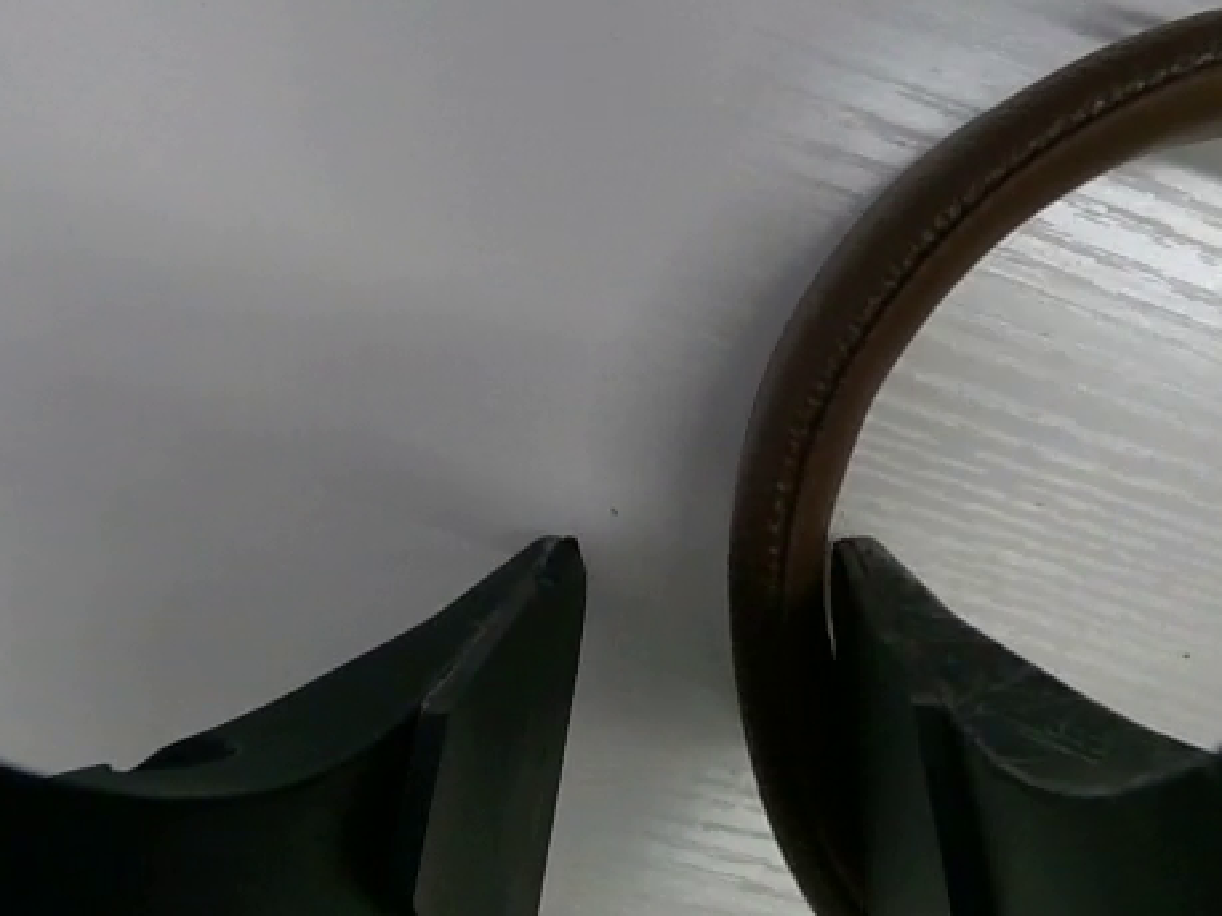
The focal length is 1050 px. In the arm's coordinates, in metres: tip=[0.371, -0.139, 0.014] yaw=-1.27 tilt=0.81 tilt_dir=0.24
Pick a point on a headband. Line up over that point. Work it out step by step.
Headband: pixel (949, 187)
Spot straight below the gripper: (701, 552)
Offset right in the image ~ 0.029 m
Offset up in the image ~ 0.049 m
Image right, in the arm's axes = (cos(yaw), sin(yaw)) = (cos(-1.27), sin(-1.27)) = (0.296, -0.955)
Image up, in the arm's axes = (-sin(yaw), cos(yaw)) = (0.955, 0.296)
Move = offset right * image right + offset up * image up = 0.029 * (0.296, -0.955) + 0.049 * (0.955, 0.296) = (0.055, -0.013) m
Goal = tip + move = (0.371, -0.139) + (0.055, -0.013) = (0.426, -0.152) m
Length of the move = sqrt(0.055**2 + (-0.013)**2) = 0.057 m
Lined up to begin with (within 0.02 m)? 0.057 >= 0.02, so no
